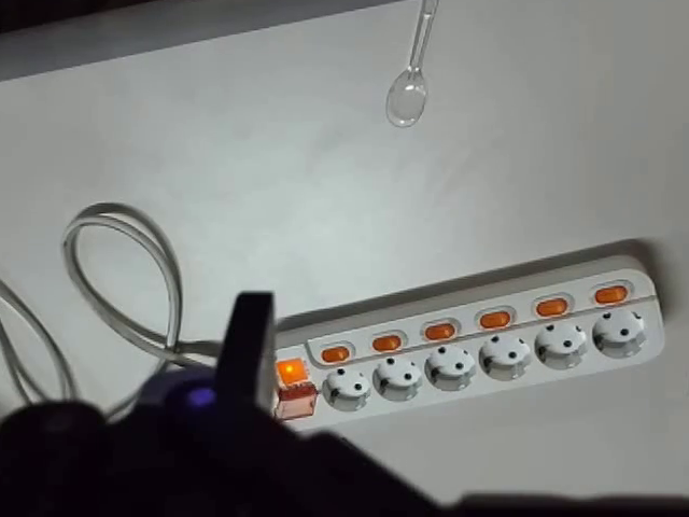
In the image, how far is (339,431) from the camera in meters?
0.69

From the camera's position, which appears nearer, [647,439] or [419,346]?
[419,346]

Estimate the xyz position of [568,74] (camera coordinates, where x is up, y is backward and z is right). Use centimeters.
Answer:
(12.9, -55.2, 15.8)

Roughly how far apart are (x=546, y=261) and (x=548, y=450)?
169 millimetres

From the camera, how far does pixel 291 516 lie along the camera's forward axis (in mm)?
90

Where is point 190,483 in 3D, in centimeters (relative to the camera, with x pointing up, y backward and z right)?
(-3.2, -11.4, -2.2)

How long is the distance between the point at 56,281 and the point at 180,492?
1.969 ft

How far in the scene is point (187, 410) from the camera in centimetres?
11.3

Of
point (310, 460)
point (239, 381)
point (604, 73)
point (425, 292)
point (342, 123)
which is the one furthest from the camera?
point (425, 292)

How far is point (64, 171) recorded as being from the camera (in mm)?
636

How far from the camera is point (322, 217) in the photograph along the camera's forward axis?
61.7 centimetres

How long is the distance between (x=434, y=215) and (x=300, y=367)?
159 millimetres

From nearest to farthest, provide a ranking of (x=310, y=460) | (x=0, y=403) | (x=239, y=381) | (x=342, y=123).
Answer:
(x=310, y=460) → (x=239, y=381) → (x=342, y=123) → (x=0, y=403)

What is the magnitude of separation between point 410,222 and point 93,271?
271 millimetres

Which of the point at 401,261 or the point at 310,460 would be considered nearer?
the point at 310,460

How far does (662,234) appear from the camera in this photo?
1.915 ft

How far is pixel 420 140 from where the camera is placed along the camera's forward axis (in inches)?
22.99

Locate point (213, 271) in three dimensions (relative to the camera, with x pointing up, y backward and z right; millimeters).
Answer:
(-11, -648, -107)

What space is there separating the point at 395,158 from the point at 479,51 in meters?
0.10

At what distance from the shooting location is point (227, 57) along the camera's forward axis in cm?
58.3

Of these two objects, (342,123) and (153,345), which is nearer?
(342,123)

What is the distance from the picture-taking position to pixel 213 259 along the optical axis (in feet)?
2.11

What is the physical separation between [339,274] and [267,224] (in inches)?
2.75
